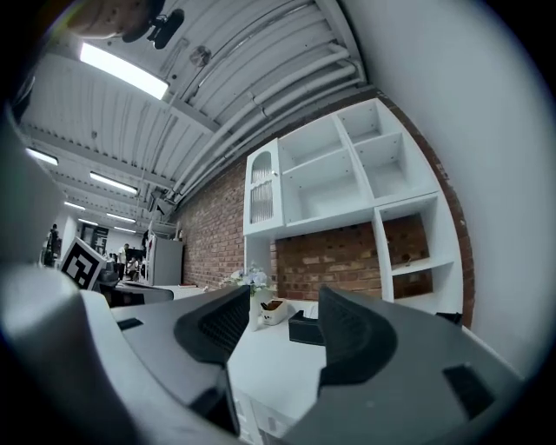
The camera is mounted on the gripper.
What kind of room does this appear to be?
It looks like an indoor workspace with a brick wall, a white ceiling with exposed pipes, and long ceiling lights.

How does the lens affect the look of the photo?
It is a wide fisheye view with curved lines and dark corners.

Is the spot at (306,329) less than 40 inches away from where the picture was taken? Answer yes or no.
yes

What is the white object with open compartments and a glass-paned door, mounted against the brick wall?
It is a white shelving cabinet.

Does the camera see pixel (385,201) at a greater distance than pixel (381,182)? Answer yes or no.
no

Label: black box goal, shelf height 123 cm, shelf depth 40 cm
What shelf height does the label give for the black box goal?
123 cm

